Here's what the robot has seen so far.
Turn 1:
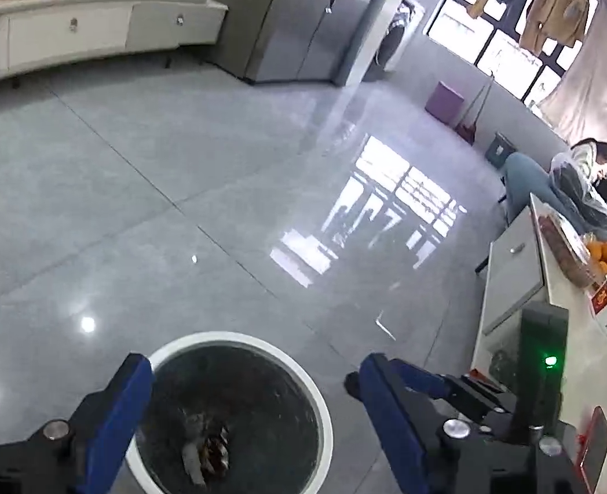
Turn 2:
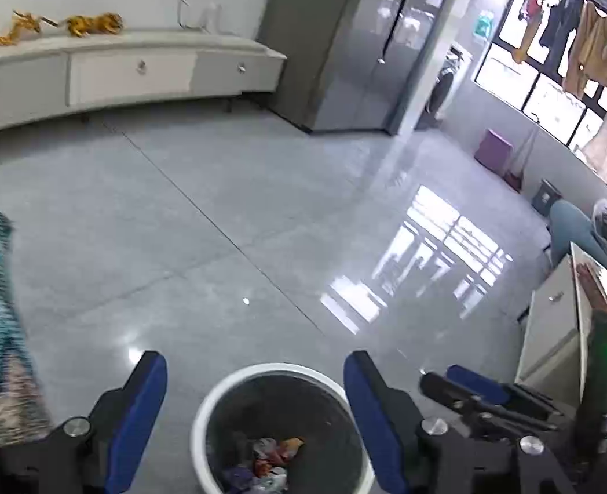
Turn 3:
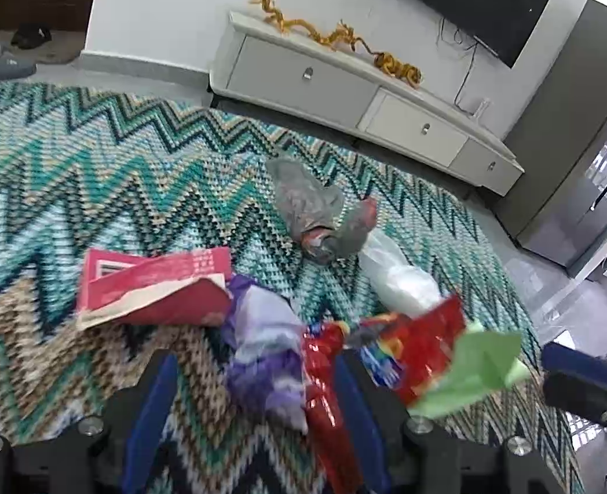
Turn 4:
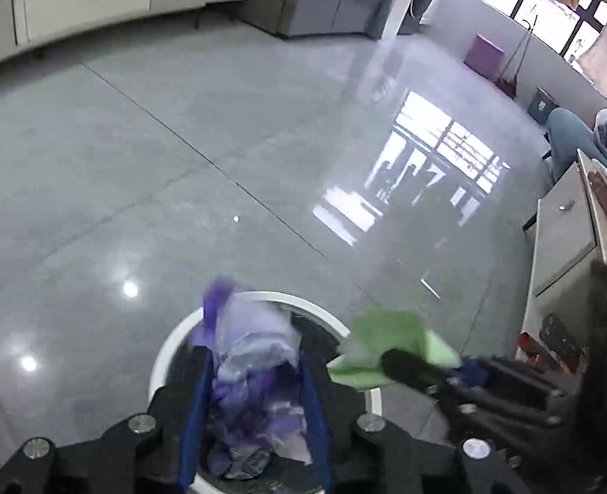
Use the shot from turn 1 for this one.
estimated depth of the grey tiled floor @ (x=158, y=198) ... 3 ft
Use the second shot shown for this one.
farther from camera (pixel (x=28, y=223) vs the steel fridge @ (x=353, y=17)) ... The steel fridge @ (x=353, y=17)
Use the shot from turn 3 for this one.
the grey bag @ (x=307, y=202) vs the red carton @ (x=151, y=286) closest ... The red carton
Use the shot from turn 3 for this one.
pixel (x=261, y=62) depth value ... 4 ft
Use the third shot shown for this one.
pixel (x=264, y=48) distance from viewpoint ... 4 ft
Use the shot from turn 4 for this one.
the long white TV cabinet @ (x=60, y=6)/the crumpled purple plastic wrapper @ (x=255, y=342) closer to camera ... The crumpled purple plastic wrapper
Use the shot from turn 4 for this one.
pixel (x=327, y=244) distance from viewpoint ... 3 ft
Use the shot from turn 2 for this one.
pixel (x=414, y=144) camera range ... 9 ft
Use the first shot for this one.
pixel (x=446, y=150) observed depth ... 8 ft
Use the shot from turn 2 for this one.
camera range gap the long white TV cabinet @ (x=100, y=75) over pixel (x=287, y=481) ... 2 ft
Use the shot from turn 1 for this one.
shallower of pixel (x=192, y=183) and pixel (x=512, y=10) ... Pixel (x=192, y=183)
